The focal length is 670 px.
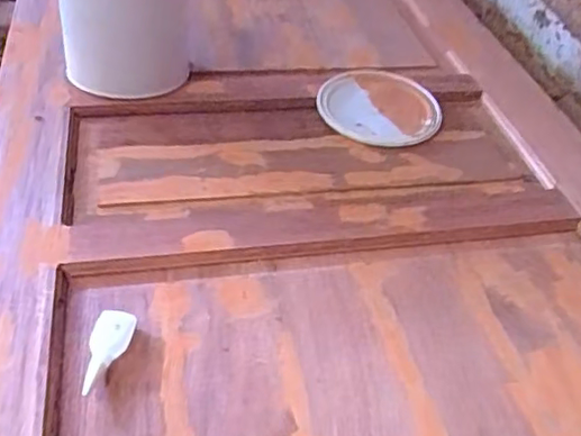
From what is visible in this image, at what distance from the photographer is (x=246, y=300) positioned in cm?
70.0

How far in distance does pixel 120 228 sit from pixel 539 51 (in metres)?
0.958

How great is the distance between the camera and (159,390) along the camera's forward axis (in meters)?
0.608

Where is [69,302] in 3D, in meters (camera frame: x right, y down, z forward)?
(-0.220, 0.085, 0.675)

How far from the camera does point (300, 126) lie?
967 mm

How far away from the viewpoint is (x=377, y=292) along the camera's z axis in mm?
715

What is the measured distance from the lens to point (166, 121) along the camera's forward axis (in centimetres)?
94.4

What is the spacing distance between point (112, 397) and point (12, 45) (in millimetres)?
714

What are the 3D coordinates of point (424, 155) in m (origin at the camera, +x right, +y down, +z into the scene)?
(0.185, -0.086, 0.922)

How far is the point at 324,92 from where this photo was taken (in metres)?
1.010

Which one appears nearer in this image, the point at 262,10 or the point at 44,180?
the point at 44,180

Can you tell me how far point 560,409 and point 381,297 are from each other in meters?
0.203

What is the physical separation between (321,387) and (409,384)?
0.083 meters

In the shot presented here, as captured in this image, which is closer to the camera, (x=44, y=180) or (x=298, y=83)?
(x=44, y=180)

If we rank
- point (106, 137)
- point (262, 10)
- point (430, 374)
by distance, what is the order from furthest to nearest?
1. point (262, 10)
2. point (106, 137)
3. point (430, 374)

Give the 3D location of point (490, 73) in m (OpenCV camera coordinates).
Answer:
(0.364, -0.263, 1.213)

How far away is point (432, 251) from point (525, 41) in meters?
0.830

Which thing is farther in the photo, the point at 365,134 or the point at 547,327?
the point at 365,134

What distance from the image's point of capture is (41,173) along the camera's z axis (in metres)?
0.832

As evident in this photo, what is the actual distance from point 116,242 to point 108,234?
0.017 m

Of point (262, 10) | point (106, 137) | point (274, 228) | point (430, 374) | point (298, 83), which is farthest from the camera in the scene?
point (262, 10)

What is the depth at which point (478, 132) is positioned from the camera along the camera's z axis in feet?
3.232

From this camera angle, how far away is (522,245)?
0.800 m
